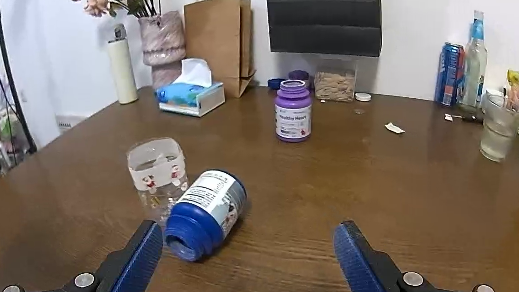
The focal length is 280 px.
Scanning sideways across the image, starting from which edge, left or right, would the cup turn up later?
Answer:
right
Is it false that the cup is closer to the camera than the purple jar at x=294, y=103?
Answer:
no
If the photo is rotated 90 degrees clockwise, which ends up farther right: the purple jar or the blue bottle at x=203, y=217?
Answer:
the purple jar
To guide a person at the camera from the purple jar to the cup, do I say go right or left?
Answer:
left
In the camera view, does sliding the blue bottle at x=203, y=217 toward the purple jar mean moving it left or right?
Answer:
right
